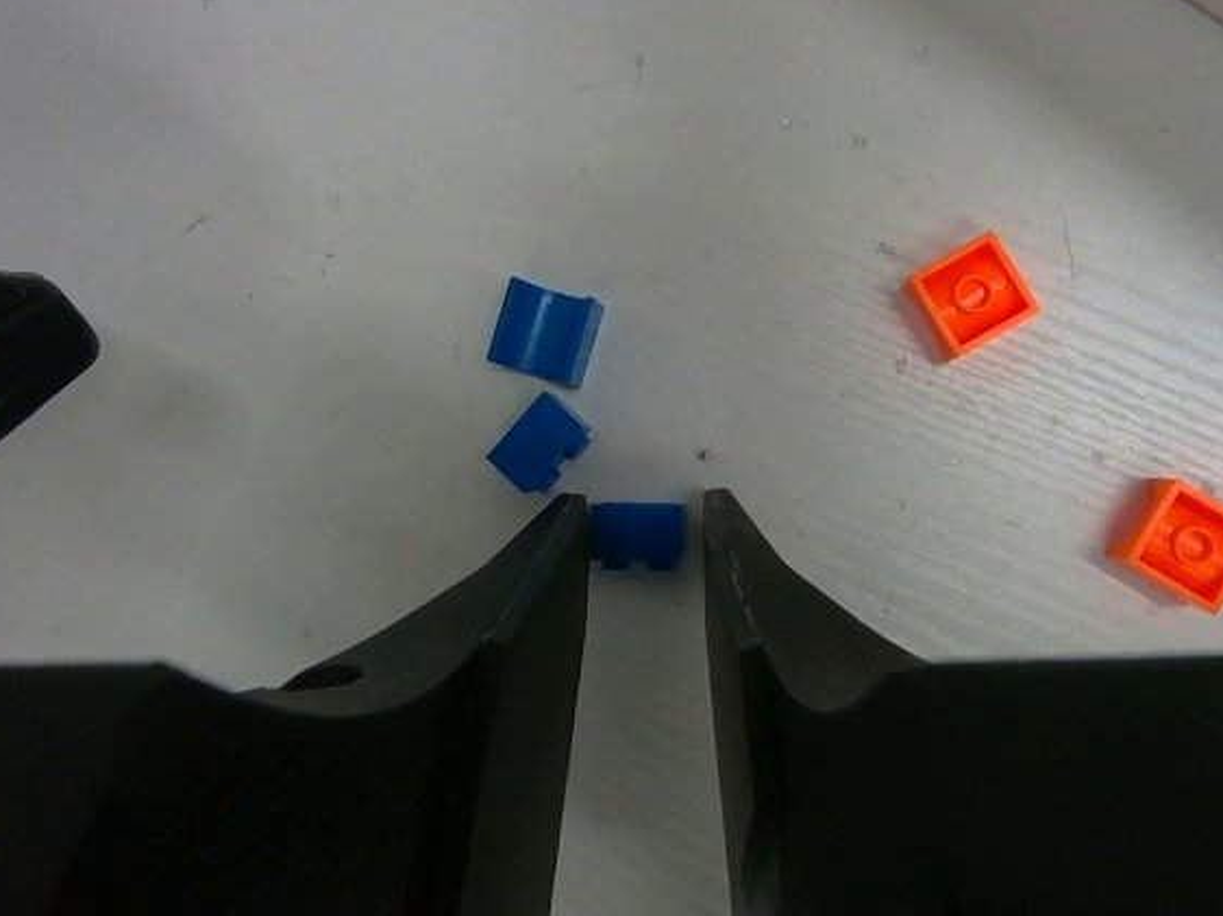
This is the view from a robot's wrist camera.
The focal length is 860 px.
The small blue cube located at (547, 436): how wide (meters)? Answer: 0.011 meters
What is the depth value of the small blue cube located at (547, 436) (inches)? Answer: 5.9 inches
